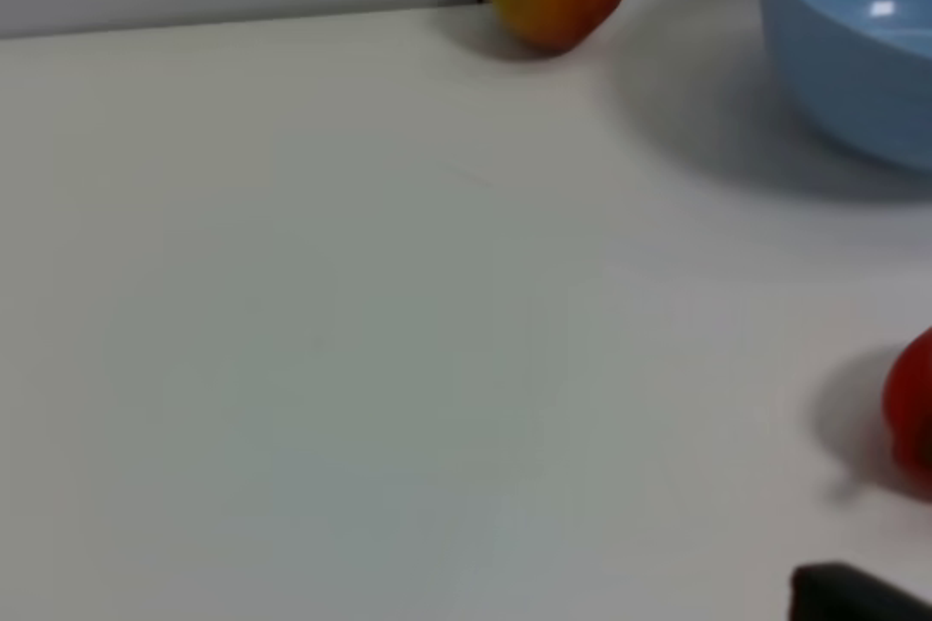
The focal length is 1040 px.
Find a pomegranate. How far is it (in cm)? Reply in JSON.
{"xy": [555, 0], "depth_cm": 55.1}
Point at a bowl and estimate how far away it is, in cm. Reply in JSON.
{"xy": [857, 64], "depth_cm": 45.3}
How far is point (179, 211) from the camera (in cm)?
51.8
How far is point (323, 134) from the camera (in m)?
0.553
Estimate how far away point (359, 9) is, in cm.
63.3
